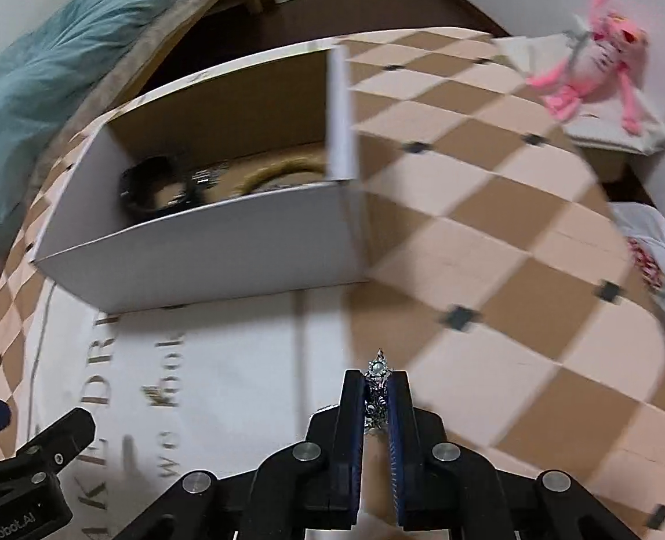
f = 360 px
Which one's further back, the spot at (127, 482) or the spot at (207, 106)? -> spot at (207, 106)
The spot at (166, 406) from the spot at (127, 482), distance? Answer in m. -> 0.053
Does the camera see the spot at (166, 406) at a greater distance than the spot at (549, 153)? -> no
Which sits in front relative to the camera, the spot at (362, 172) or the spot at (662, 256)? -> spot at (362, 172)
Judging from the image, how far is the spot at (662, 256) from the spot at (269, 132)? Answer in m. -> 0.584
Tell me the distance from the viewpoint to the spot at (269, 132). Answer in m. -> 0.233
